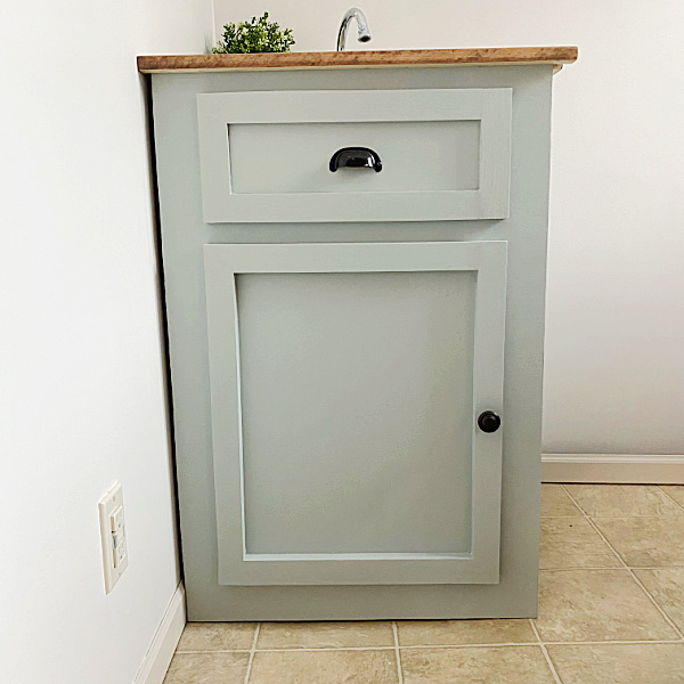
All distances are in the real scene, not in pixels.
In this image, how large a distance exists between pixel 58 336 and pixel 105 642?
41 cm

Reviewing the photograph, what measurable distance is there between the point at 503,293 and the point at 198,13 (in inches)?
37.6

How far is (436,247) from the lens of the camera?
4.00ft

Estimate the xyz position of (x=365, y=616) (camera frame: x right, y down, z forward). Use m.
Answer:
(0.04, 0.50, 1.37)

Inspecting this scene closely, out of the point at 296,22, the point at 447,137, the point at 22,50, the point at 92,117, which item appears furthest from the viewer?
the point at 296,22

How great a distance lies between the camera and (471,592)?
4.46 feet

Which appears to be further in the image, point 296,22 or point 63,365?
point 296,22

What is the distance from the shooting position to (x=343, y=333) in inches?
49.9

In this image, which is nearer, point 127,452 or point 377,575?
point 127,452

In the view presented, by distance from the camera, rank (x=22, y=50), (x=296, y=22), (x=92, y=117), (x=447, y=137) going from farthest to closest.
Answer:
(x=296, y=22) > (x=447, y=137) > (x=92, y=117) > (x=22, y=50)

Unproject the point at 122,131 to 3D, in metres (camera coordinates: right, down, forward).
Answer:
(-0.31, -0.30, 1.08)

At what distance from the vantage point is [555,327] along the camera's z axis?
6.46 ft

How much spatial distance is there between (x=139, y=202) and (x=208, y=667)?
762mm

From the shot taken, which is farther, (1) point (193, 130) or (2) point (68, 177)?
(1) point (193, 130)

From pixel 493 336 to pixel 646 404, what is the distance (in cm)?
95

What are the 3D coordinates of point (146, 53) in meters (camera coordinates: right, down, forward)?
(-0.31, -0.46, 1.21)

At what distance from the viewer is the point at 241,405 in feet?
4.23

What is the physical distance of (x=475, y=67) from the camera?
1189 millimetres

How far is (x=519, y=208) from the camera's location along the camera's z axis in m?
1.22

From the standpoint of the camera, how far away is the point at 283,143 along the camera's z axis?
120cm

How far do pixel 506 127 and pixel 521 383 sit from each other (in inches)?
16.6

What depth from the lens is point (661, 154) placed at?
186 cm

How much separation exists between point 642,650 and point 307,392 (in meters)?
0.72
